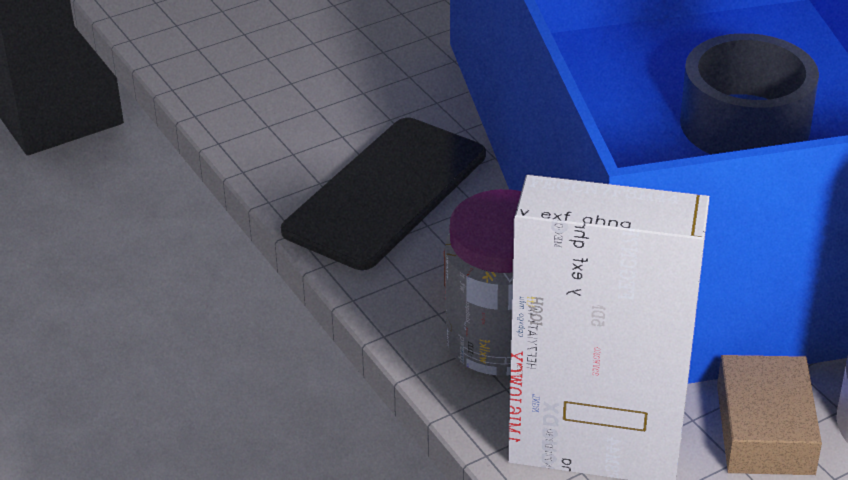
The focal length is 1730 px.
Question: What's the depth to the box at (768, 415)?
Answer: 0.995 m

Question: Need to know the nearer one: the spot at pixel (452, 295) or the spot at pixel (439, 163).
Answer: The spot at pixel (452, 295)

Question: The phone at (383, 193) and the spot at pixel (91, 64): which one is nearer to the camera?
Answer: The phone at (383, 193)

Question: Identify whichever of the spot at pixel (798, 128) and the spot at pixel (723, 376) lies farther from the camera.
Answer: The spot at pixel (798, 128)

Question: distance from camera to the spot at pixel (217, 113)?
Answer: 1.282 m

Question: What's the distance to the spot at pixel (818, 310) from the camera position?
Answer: 1.039 m

